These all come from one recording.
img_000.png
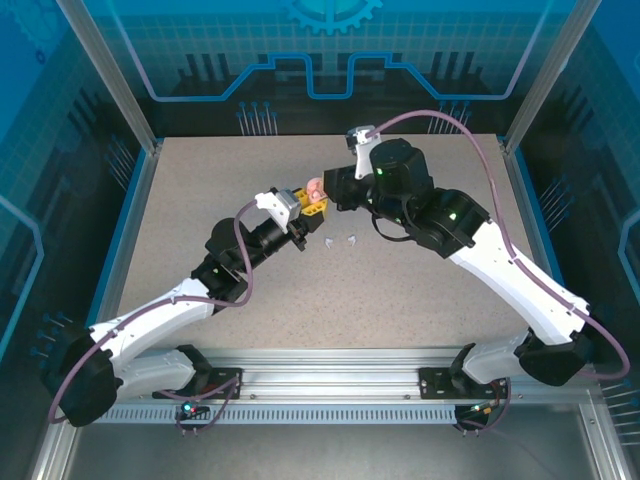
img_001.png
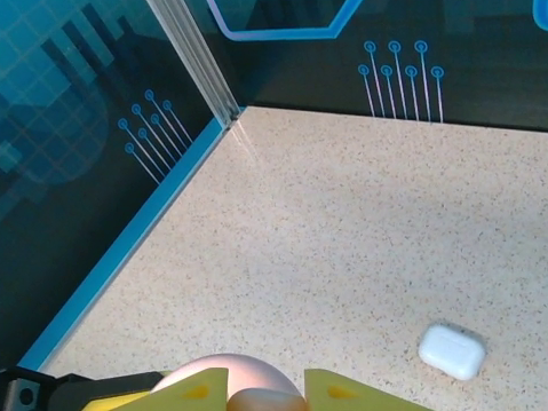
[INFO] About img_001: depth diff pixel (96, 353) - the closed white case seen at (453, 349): 7.2 in.
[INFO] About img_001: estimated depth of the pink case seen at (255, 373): 4.4 in.
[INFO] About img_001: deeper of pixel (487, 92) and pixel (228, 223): Pixel (228, 223).
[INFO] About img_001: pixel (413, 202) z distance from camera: 23.7 in.
